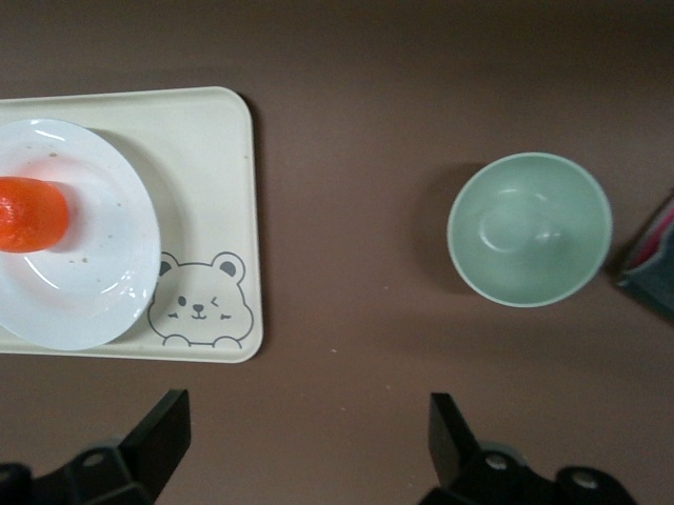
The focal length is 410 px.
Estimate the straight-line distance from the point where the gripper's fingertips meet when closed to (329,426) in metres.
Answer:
0.285

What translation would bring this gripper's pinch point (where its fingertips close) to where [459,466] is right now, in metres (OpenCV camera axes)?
(0.044, 0.000, -0.051)

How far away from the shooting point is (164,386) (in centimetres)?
44.3

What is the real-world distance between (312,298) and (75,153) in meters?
0.275

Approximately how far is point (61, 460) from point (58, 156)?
352 mm

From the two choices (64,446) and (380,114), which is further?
(64,446)

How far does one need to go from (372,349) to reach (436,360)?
6.3 cm

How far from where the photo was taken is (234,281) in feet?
1.345

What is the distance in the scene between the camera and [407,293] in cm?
39.0

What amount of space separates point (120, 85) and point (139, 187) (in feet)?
0.346

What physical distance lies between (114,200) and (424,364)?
353 mm

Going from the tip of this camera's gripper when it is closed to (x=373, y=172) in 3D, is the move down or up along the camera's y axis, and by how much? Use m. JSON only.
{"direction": "up", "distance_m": 0.136}

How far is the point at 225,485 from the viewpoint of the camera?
1.479 feet

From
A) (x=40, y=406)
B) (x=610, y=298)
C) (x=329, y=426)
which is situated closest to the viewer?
(x=610, y=298)

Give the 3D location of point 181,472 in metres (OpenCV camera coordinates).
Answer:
(-0.179, 0.247, 0.456)

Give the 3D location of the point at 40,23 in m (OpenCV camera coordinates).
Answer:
(-0.295, -0.228, 0.399)

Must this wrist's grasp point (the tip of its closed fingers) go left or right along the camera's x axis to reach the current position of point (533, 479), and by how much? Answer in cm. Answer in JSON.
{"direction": "right", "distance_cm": 6.1}

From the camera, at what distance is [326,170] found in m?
0.382

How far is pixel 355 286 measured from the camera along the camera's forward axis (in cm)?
39.6

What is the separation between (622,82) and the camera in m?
0.337

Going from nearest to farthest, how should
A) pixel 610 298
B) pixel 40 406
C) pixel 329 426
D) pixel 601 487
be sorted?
pixel 601 487, pixel 610 298, pixel 329 426, pixel 40 406

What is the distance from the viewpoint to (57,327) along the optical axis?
447 mm

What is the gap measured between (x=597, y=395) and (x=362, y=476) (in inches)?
9.65

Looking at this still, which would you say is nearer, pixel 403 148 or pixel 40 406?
pixel 403 148

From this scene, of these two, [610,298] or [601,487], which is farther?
[610,298]

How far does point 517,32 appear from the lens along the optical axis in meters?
0.342

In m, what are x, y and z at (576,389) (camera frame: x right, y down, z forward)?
(0.224, 0.128, 0.382)
